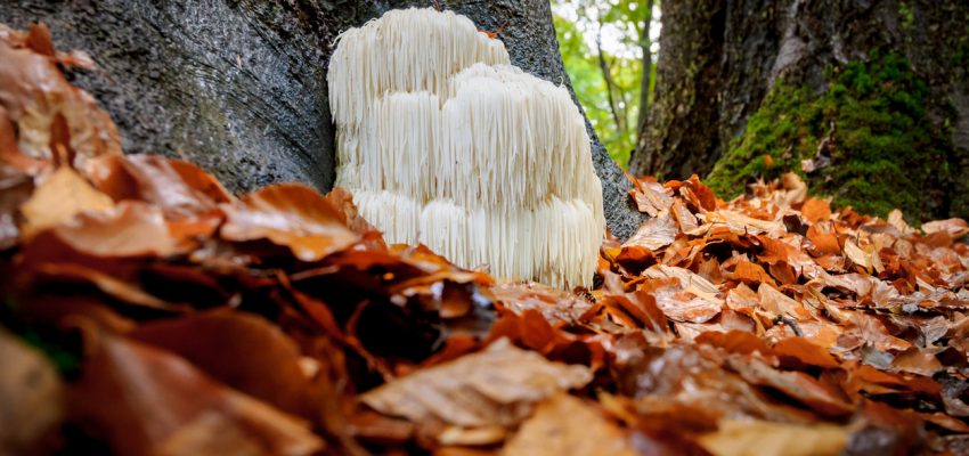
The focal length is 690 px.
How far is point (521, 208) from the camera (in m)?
0.458
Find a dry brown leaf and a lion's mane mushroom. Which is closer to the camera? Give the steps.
Dry brown leaf: pixel (477, 388), depth ≈ 28.0 cm
Lion's mane mushroom: pixel (463, 149), depth ≈ 44.3 cm
Comparison: 28.0 < 44.3
Answer: dry brown leaf
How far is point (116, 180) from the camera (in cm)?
31.1
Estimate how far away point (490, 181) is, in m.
0.448
